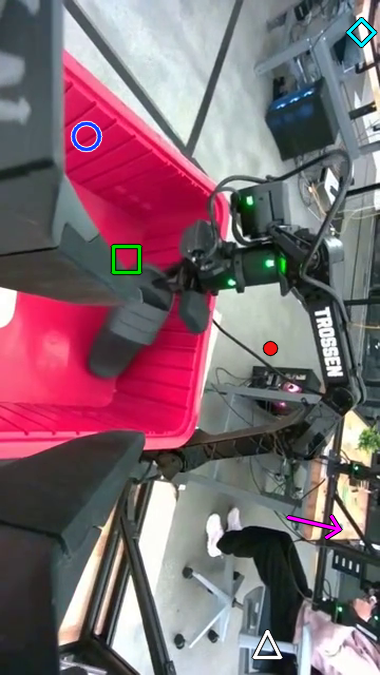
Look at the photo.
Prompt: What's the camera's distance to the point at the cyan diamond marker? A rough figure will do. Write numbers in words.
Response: Eight feet

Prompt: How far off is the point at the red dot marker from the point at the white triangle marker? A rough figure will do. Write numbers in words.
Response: Six feet

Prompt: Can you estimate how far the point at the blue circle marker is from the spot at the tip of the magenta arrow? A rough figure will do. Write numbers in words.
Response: Seven feet

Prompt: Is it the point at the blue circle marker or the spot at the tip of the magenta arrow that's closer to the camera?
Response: The point at the blue circle marker

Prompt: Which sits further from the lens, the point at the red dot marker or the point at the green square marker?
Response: The point at the red dot marker

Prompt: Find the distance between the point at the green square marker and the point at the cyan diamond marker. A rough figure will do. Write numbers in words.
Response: Ten feet

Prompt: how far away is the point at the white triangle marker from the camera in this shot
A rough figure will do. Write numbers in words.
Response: Six feet

